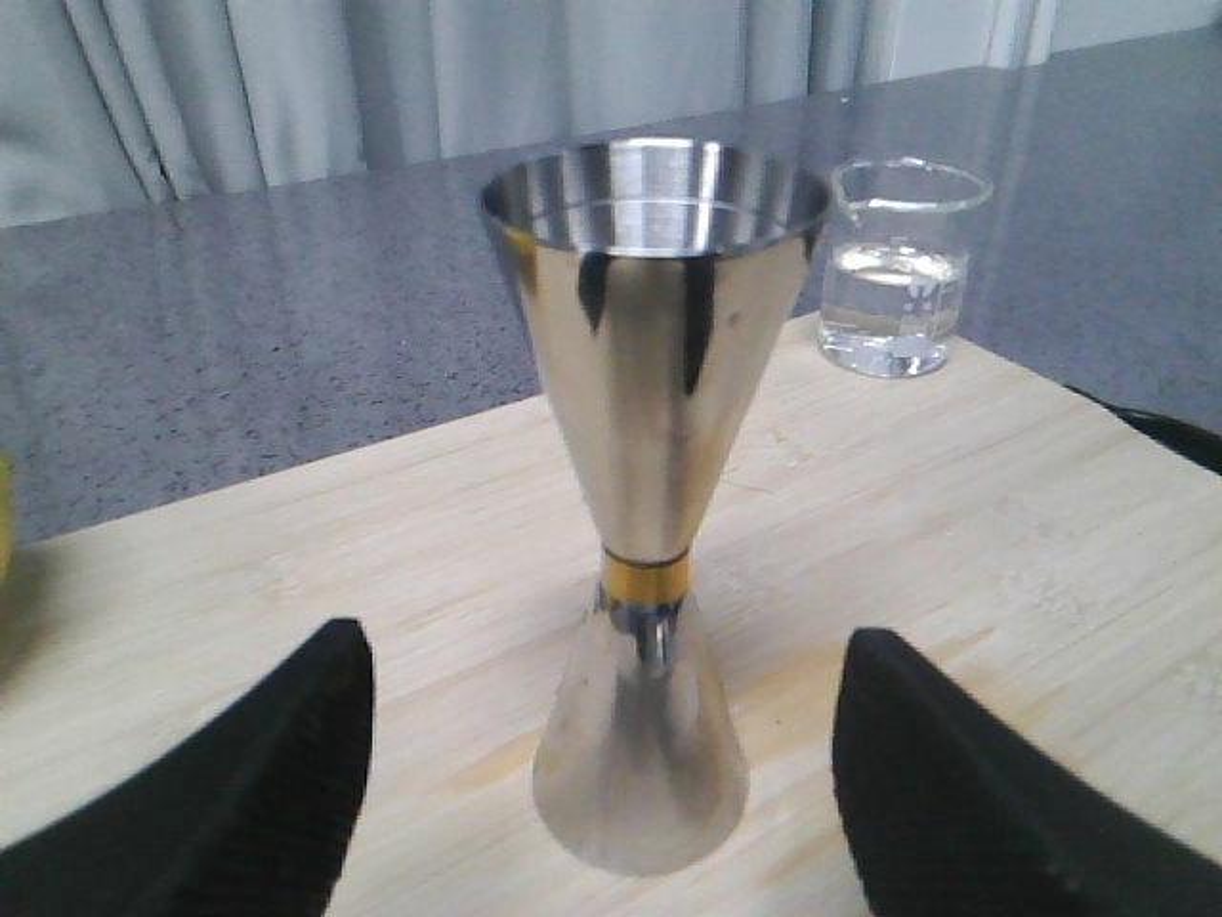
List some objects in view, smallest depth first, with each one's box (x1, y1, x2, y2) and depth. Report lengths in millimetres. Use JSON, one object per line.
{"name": "silver metal jigger", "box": [483, 138, 829, 875], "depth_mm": 108}
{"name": "yellow object", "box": [601, 548, 689, 604], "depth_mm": 146}
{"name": "small glass beaker", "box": [817, 157, 991, 378], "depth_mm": 293}

